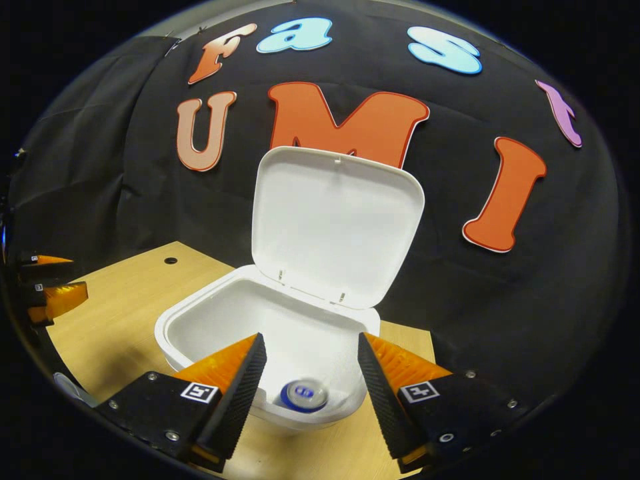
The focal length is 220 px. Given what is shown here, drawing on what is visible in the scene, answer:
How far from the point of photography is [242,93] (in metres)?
0.390

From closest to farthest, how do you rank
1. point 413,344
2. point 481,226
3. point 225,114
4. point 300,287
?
1. point 300,287
2. point 481,226
3. point 225,114
4. point 413,344

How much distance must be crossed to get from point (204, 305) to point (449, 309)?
1.853 feet

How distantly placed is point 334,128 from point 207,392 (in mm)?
465

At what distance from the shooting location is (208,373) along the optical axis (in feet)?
0.257

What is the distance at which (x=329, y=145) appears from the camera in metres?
0.399

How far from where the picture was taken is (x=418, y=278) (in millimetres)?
471

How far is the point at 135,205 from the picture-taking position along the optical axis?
1.979 ft

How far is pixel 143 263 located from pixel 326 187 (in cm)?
77.3

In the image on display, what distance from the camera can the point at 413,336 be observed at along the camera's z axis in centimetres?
55.0

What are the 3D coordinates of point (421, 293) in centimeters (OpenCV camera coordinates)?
(26.0, 15.3, 48.7)

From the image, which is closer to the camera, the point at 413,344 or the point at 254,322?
the point at 254,322

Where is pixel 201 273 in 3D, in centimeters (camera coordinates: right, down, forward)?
(-40.8, 12.9, 64.4)

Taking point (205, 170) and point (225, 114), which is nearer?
point (225, 114)

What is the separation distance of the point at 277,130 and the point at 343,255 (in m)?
0.373

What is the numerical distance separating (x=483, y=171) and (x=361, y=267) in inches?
13.50

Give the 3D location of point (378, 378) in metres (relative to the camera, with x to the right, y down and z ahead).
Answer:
(0.031, 0.079, 0.084)

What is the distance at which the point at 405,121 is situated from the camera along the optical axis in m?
0.321

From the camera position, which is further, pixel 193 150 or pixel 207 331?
pixel 193 150

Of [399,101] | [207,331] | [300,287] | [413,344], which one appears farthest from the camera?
[413,344]

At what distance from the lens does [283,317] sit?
276 millimetres

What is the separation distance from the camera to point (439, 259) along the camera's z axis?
0.429 metres

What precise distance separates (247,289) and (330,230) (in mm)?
144
